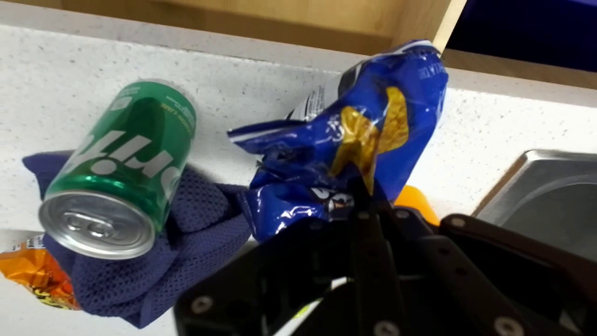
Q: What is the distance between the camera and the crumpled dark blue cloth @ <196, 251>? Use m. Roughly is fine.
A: 0.27
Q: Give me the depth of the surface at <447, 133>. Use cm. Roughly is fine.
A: 28
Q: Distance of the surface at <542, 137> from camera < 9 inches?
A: no
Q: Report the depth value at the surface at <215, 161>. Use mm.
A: 287
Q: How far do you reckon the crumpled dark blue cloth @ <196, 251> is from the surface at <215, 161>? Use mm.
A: 74
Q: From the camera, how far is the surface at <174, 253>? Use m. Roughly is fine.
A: 0.25
